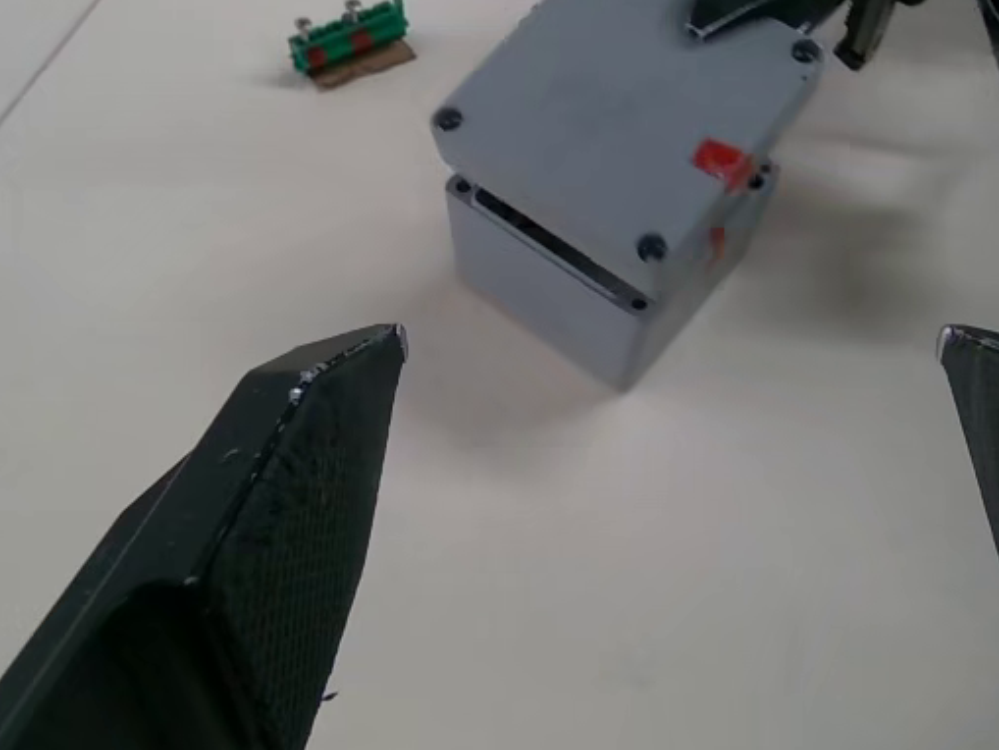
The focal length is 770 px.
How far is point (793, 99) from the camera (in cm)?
19.6
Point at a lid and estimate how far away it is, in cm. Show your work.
Position in the image: (629, 114)
Edges: (514, 29), (746, 179)
Span in the image = √((746 − 514)² + (179 − 29)²) = 276 px
Physical span ≈ 7.3 cm
Depth = focal length × physical span ÷ span in the image = 770 × 7.3 ÷ 276 = 20.4 cm
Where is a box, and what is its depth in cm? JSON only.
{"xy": [581, 281], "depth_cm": 19.8}
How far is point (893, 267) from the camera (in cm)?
25.9
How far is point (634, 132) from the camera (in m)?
0.188
